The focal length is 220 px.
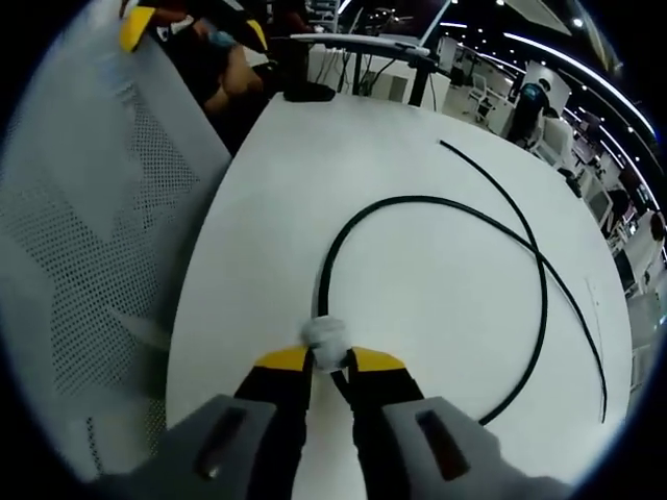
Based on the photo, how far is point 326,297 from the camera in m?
0.138

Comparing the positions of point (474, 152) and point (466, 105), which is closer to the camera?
point (474, 152)

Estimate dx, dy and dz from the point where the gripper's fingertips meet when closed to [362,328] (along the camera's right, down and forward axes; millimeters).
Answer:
(14, -12, 10)

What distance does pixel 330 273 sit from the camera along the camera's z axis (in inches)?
5.83

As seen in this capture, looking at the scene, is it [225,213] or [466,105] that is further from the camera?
[466,105]

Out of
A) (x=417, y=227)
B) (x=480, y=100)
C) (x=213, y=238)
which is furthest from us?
(x=480, y=100)

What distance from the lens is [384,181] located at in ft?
0.722

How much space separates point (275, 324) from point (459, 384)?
134mm

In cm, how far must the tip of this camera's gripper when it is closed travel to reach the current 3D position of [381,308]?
4.1

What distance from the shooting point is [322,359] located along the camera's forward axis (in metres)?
0.109

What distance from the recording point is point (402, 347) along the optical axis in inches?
5.09

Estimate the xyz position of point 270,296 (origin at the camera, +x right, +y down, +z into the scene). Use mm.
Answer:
(-42, 30, 141)

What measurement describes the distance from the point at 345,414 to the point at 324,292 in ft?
0.261

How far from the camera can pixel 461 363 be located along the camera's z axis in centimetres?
12.3

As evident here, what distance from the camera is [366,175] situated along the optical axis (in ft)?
0.732

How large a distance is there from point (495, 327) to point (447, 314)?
5.3 cm

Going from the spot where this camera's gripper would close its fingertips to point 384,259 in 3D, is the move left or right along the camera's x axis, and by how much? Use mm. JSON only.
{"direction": "right", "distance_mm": 35}

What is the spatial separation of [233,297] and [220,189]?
0.393 feet

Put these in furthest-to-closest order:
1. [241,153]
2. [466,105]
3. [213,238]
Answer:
1. [466,105]
2. [241,153]
3. [213,238]

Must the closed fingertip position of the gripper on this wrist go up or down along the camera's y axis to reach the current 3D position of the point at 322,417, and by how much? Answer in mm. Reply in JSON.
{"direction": "down", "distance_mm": 35}

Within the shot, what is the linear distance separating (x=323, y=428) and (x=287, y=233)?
14.2 cm

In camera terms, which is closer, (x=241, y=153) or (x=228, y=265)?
(x=228, y=265)

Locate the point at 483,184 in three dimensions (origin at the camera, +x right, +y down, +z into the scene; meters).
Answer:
(0.216, -0.096, 0.253)

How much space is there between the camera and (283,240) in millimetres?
167

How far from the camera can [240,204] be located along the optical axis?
0.603ft

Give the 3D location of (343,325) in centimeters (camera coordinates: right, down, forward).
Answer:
(0.6, 4.4, 12.4)

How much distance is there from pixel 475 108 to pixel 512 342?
4.671 m
